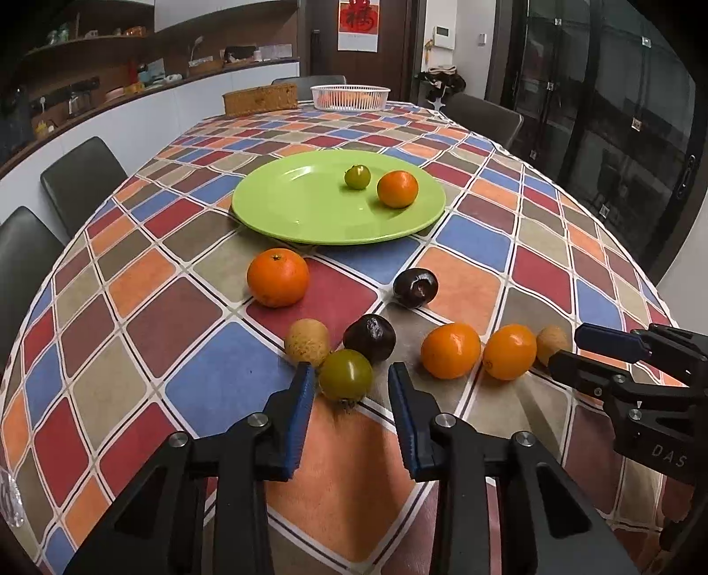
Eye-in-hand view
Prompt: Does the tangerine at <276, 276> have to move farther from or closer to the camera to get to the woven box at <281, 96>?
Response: farther

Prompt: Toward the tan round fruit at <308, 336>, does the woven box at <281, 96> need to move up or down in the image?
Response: down

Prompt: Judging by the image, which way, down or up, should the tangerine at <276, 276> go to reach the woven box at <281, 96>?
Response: up

